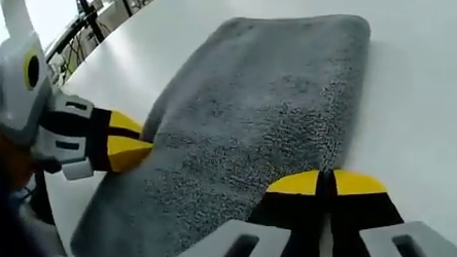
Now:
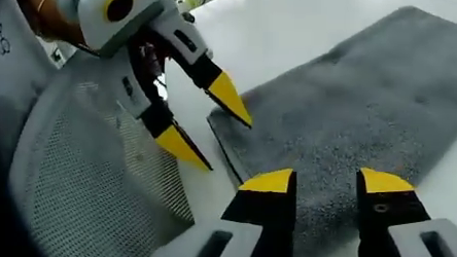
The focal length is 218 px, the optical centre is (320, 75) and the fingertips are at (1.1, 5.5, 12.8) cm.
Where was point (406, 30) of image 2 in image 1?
[229, 52]
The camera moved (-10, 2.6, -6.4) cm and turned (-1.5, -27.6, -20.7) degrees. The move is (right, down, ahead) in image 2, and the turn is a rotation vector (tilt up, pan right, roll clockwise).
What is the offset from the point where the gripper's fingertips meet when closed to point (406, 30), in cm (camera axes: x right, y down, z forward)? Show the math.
Match in image 1: (229, 52)
Lens distortion: too large to triangulate
Depth by eye ≈ 29.4 cm
Right of the camera ≈ 12.5 cm
Down from the camera ≈ -6.5 cm
From the fingertips = (right, down, depth) − fingertips = (12.5, -6.5, 29.4) − (1.1, 5.5, 12.8) = (11.4, -12.0, 16.6) cm
Between the fingers? no
